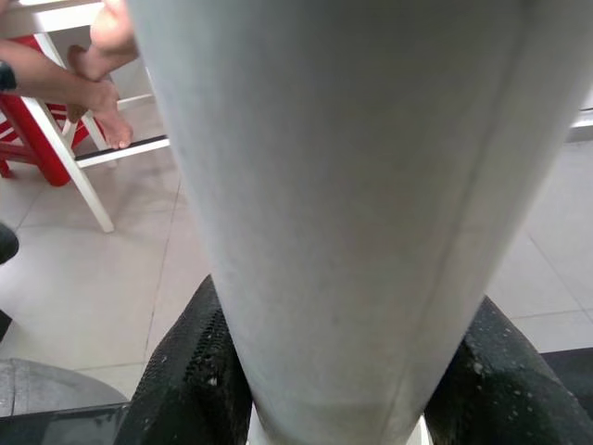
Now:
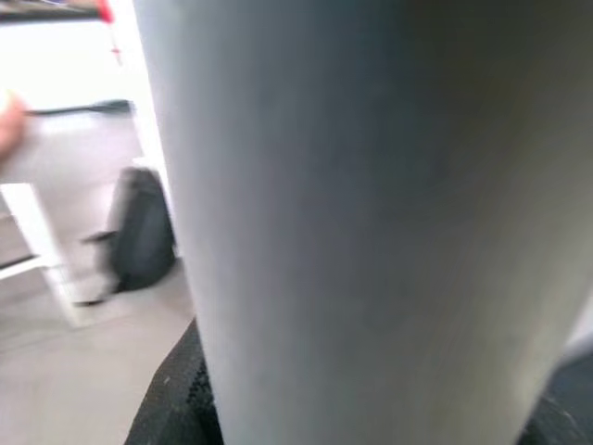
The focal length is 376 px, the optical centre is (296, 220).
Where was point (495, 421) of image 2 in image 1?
out of view
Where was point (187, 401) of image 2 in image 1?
on the gripper
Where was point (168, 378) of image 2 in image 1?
on the gripper
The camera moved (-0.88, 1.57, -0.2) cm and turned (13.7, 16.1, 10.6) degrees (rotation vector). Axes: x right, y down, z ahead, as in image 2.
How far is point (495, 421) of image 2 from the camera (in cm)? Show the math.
Same point in image 1: out of view, so can't triangulate
Depth ≈ 6.6 cm
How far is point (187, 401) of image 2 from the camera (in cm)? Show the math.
Same point in image 1: it moves with the camera, so can't triangulate
Depth ≈ 6.5 cm
